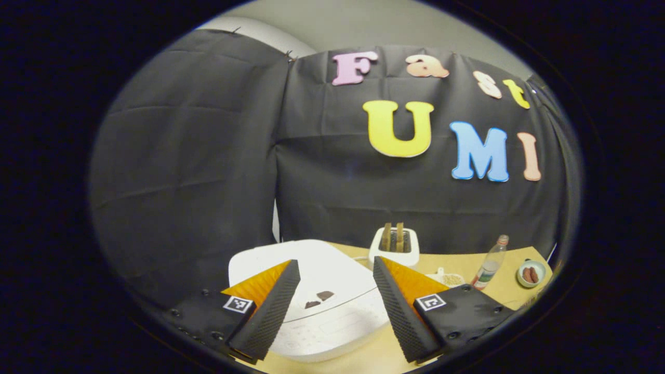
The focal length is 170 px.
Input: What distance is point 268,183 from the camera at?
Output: 70.6 cm
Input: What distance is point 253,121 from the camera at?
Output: 59.9 cm
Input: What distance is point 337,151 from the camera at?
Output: 66.4 cm
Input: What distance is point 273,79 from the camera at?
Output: 63.8 cm
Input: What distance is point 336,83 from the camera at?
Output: 63.8 cm
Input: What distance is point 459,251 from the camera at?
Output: 54.8 cm
